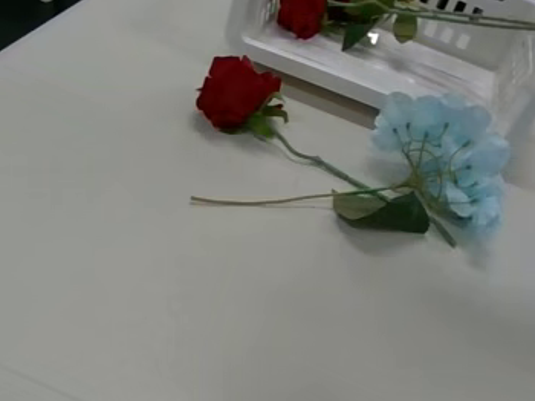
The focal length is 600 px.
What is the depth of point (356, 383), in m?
0.45
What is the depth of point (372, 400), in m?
0.44
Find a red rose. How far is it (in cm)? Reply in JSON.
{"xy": [231, 92], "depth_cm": 60.6}
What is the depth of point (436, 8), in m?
0.85
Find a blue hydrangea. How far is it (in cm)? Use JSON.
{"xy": [453, 156], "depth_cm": 60.9}
